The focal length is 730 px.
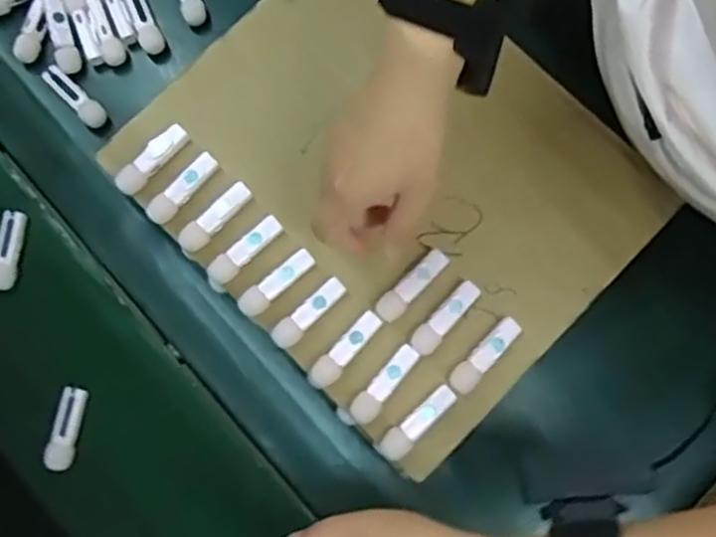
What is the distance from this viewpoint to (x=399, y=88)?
1.394 feet

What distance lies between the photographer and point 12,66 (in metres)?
0.621

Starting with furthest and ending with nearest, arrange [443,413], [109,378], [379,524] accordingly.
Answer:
[109,378], [443,413], [379,524]

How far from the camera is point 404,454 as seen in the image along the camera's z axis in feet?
1.708

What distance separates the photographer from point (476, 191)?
0.562 m

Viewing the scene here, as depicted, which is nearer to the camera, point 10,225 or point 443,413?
point 443,413

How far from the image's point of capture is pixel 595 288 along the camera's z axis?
0.553 metres

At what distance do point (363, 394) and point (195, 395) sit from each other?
154mm

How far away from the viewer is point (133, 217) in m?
0.597

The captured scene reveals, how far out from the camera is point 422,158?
0.438 m

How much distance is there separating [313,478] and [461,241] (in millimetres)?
223

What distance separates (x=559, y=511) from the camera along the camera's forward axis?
0.395 m

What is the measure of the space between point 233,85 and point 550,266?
28.1 centimetres

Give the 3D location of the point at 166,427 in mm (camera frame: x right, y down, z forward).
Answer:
(-154, 128, 590)

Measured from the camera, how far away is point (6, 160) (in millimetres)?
630

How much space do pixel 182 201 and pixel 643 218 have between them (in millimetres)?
353

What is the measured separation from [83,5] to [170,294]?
25.9cm

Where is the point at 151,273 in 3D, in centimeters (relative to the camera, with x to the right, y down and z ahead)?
(-17.0, 0.5, 60.3)

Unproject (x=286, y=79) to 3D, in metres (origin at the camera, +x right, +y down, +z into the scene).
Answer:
(-0.055, -0.147, 0.568)

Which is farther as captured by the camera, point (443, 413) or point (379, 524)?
point (443, 413)

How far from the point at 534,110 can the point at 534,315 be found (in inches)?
6.19

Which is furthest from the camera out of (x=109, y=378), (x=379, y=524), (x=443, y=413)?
(x=109, y=378)
